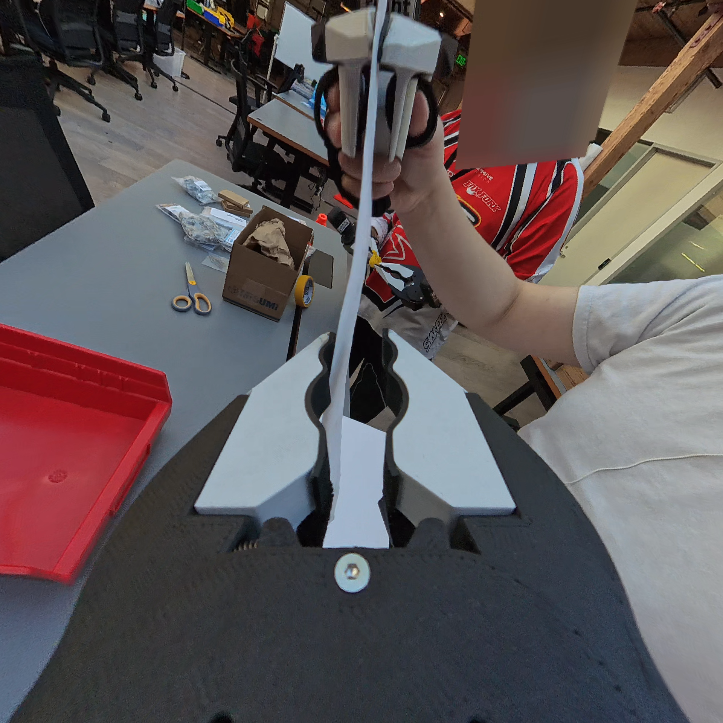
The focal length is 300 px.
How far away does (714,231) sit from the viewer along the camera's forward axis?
3.145m

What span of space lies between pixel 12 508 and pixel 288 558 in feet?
1.484

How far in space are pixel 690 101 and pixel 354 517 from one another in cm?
604.9

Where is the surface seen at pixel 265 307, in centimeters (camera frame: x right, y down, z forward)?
(-25.9, -14.5, 82.1)

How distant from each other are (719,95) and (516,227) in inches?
205.67

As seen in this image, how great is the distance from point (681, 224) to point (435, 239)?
4.861 m

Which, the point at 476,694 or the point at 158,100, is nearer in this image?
the point at 476,694

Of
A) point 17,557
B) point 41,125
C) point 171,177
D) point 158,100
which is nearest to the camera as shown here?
point 17,557

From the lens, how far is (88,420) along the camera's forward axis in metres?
0.398

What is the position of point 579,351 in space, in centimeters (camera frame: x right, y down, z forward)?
(27.7, -1.2, 38.6)

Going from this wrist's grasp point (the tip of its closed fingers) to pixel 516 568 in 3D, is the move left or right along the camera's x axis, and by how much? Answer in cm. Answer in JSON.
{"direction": "right", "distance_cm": 2.8}

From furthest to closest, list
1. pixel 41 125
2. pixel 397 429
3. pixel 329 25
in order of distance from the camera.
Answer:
pixel 41 125, pixel 329 25, pixel 397 429

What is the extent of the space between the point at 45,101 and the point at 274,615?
128.2 cm

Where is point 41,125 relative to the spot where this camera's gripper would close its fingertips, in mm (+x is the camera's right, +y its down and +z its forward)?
(-813, -586, 617)

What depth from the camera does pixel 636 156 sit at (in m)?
4.078

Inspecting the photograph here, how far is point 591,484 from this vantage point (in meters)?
0.292

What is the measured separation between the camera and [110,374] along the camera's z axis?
375 millimetres

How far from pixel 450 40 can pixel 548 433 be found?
1.231 ft

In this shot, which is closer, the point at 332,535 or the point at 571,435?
the point at 571,435

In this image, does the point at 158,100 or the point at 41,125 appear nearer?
the point at 41,125

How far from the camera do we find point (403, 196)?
28.5cm

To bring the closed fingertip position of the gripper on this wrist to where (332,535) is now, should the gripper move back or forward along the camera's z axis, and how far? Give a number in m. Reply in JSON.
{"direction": "forward", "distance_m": 0.293}

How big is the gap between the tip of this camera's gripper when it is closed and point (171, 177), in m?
1.326

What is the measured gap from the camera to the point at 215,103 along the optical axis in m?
4.592

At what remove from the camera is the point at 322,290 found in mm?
1080

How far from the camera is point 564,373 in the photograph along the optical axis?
168.3 centimetres

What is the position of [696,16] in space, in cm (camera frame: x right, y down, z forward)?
(376.2, -387.2, 340.4)
